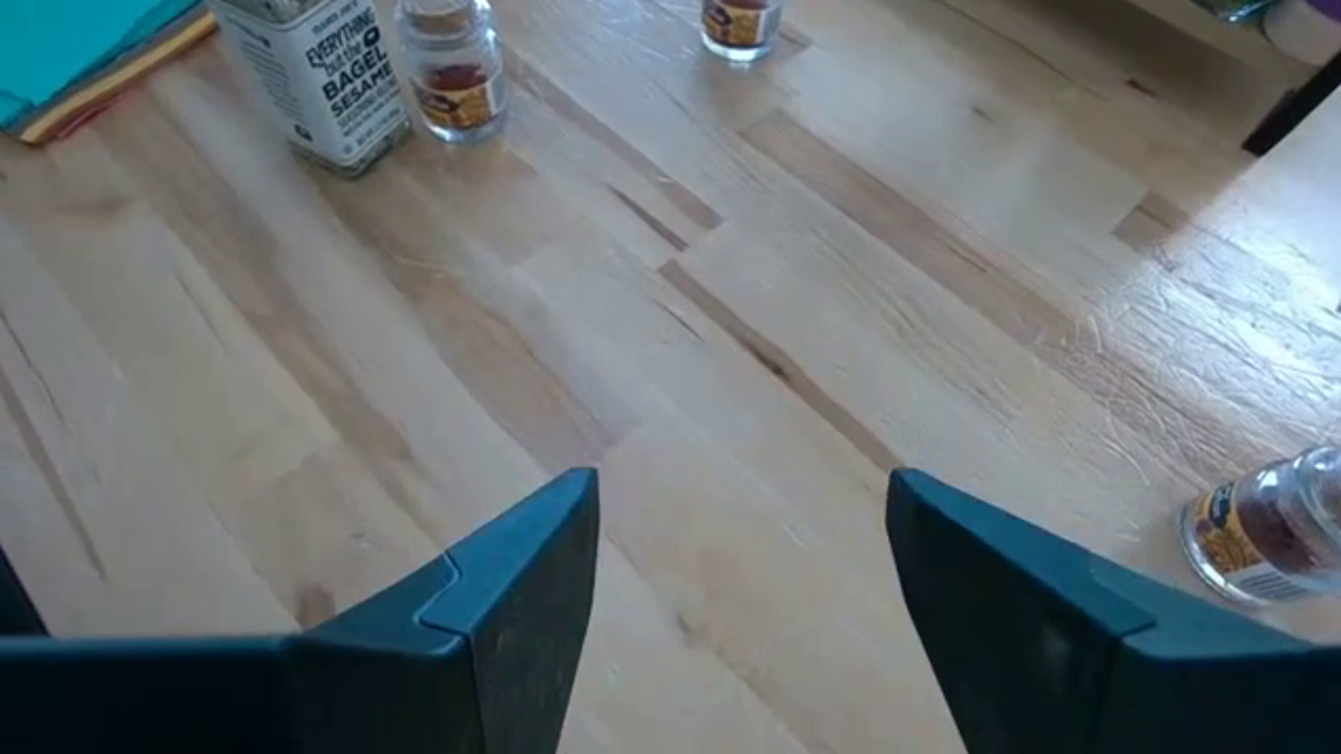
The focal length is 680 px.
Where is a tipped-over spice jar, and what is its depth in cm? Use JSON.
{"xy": [1264, 524], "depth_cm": 21.3}
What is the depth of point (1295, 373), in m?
0.283
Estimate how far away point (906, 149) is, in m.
0.332
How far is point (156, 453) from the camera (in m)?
0.232
